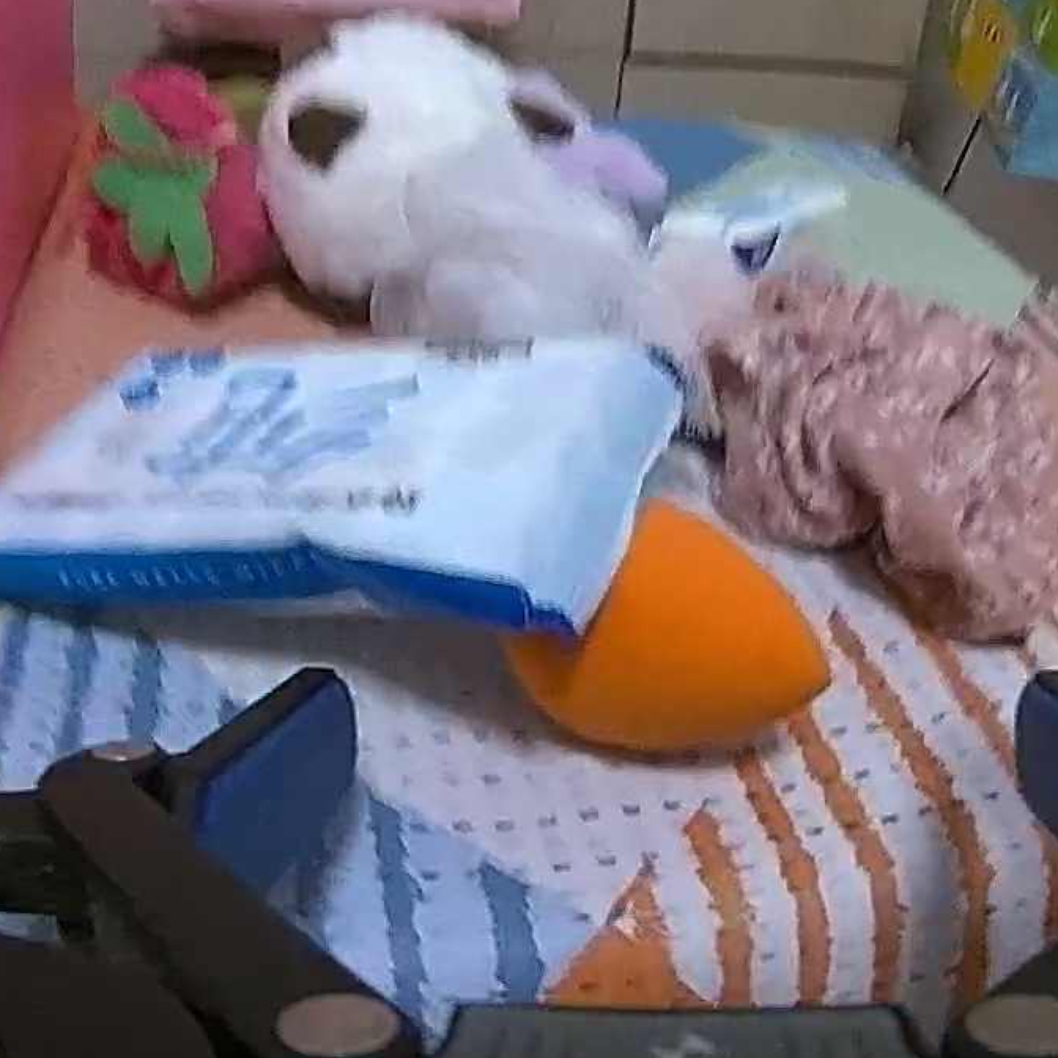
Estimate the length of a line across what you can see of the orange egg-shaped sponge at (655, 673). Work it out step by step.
True span ≈ 4.0 cm
Edges: (584, 742), (764, 568)
Span in pixels = √((764 - 584)² + (742 - 568)²) = 250 px
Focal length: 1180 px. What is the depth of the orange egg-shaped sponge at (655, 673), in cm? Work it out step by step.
Depth = focal length × true span / span in pixels = 1180 × 4.0 / 250 = 18.9 cm
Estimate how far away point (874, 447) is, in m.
0.224
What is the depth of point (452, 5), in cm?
93.7
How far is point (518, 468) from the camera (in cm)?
17.8
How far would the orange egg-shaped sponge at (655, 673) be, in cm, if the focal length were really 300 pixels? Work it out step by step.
Depth = focal length × true span / span in pixels = 300 × 4.0 / 250 = 4.8 cm
